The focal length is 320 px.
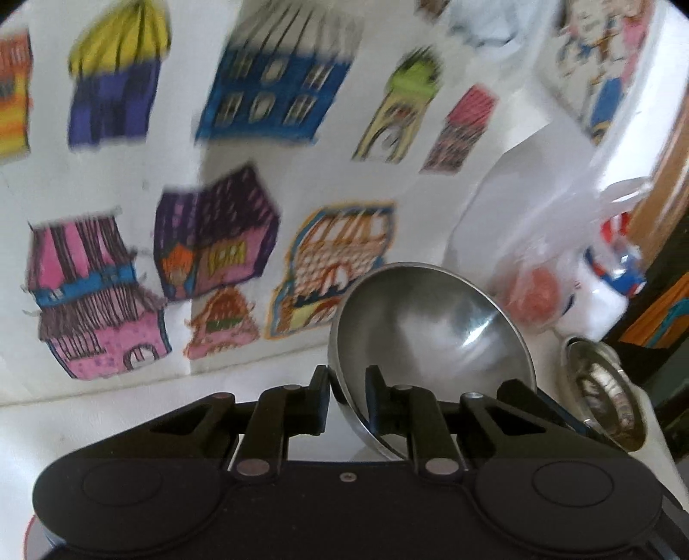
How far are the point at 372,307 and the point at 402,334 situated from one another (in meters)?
0.024

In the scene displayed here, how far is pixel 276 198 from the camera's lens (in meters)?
0.140

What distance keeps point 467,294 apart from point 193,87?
184mm

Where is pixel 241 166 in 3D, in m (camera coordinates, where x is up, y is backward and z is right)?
(0.053, -0.119, -0.043)

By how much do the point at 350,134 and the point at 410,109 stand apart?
35 millimetres

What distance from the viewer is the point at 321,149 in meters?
0.134

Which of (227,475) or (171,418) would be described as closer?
(227,475)

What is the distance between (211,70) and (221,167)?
4.1 centimetres

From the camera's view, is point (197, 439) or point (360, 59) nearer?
point (197, 439)

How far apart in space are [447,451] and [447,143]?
0.549 feet

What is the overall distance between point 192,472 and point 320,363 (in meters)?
0.178

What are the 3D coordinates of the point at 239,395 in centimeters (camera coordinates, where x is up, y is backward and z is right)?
(-6.3, -19.3, -6.9)

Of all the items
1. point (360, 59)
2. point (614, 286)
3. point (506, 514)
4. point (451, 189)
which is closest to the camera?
point (506, 514)

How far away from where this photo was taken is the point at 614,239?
29.8cm

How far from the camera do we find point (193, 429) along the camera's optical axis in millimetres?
79

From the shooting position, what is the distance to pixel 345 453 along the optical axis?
7.38 inches

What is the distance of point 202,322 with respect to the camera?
0.545 ft

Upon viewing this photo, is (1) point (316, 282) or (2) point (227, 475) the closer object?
(2) point (227, 475)

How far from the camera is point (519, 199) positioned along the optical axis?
0.260m

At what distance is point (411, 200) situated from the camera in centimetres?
19.1

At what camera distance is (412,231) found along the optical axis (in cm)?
21.2

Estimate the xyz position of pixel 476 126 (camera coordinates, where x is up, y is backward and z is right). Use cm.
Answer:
(10.6, -16.7, 8.0)

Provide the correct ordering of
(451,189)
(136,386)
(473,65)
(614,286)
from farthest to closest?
(614,286) > (451,189) > (136,386) > (473,65)
